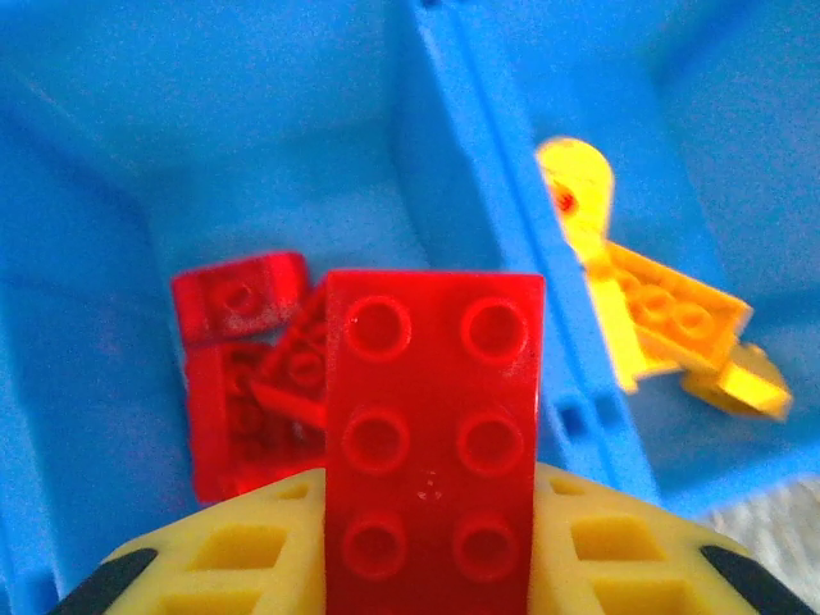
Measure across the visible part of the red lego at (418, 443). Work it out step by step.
True size ≈ 2.7 cm
Endpoints: (328, 443), (534, 445)
Size in the image = sqrt((534 - 328)^2 + (445 - 443)^2) = 206 px
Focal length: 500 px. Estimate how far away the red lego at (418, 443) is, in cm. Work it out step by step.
Distance from the camera = focal length * true size / size in the image = 500 * 2.7 / 206 = 6.6 cm
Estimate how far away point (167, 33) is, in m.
0.166
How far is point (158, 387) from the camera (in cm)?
21.1
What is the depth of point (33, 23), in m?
0.148
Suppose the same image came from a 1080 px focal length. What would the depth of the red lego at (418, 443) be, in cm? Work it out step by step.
Distance from the camera = focal length * true size / size in the image = 1080 * 2.7 / 206 = 14.2 cm
